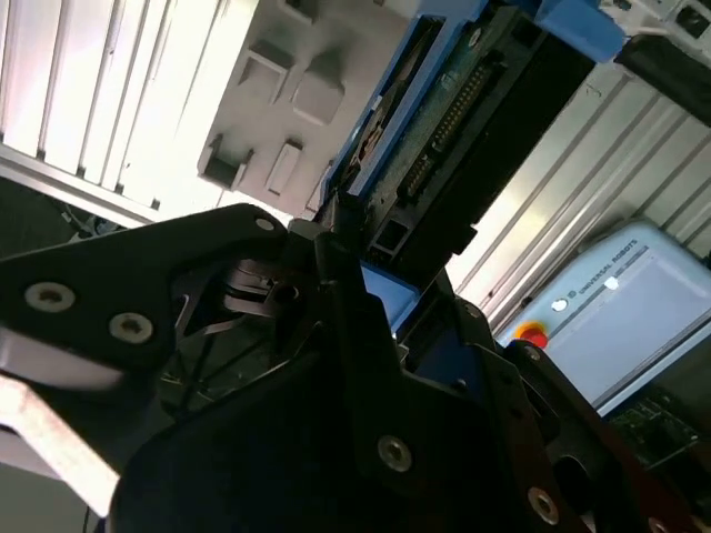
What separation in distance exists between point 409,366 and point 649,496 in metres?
0.06

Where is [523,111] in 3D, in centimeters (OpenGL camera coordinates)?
(4.2, 3.7, -10.7)

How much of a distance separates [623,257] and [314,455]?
50.8cm

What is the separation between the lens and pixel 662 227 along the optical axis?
0.50 m

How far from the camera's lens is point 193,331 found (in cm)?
10.2

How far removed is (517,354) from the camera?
0.12 m

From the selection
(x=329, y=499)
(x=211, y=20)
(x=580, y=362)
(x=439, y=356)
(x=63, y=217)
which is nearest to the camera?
(x=329, y=499)

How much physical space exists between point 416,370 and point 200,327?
61mm

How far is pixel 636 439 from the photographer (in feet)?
6.16

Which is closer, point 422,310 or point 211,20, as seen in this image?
point 422,310

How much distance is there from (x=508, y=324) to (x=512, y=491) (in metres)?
0.49

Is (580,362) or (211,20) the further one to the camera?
(580,362)

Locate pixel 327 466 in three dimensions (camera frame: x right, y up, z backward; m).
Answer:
(-0.004, -0.031, -0.067)

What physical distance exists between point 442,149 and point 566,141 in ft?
1.29

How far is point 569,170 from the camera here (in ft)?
1.52

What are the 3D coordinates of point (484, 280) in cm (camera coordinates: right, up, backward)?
(15.9, -2.1, -53.4)

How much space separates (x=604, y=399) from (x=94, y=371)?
66.9 cm

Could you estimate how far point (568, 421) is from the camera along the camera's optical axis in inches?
4.13

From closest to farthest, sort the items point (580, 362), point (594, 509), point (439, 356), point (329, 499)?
point (329, 499), point (594, 509), point (439, 356), point (580, 362)

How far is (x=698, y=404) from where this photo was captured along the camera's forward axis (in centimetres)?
178.5

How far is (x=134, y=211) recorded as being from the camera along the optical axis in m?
0.48

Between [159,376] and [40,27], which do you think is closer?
[159,376]

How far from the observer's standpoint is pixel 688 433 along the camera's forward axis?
1.79m
